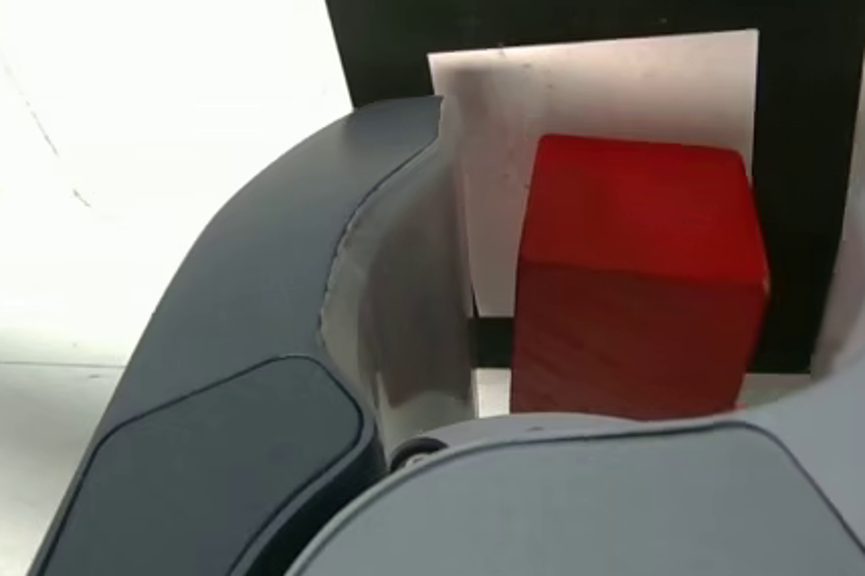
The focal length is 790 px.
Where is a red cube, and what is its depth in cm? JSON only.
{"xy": [641, 257], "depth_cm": 12.7}
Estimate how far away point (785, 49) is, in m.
0.141
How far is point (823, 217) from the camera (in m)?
0.159
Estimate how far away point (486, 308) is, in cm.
19.1
